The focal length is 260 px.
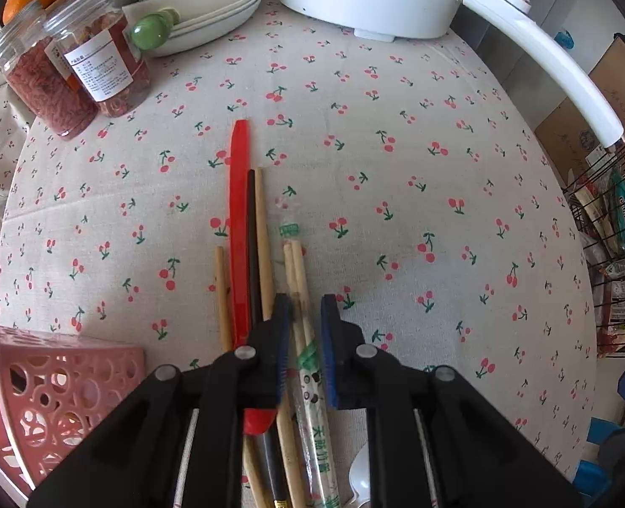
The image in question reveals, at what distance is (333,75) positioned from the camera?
0.172 meters

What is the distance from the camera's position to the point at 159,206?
138 mm

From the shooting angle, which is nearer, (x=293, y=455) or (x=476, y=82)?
(x=293, y=455)

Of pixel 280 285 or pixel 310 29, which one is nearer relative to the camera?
pixel 280 285

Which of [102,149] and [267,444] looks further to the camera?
[102,149]

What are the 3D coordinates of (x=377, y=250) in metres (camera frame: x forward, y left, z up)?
(0.141, -0.036, 0.002)

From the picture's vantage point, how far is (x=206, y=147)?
0.149m

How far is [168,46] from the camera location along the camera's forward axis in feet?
0.476

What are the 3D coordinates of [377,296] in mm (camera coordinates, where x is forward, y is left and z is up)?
(135, -35, -23)

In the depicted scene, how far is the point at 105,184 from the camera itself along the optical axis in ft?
0.453

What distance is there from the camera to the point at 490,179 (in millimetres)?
160

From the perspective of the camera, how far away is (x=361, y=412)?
11.9 centimetres

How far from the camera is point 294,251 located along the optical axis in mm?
135

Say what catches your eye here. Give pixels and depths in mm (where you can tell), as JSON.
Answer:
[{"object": "pink holder", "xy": [59, 382]}, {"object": "cherry-print tablecloth", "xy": [401, 209], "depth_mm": 148}, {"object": "red spoon", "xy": [239, 226], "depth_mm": 135}, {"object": "white spoon", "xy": [359, 475]}, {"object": "dark chopstick", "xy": [251, 243], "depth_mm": 135}, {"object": "long handle", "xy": [561, 78]}]

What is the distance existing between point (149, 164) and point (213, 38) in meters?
0.144

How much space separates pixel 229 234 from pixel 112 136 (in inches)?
5.57

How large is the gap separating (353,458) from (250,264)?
12.4 centimetres

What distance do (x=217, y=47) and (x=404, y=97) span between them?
0.585 ft
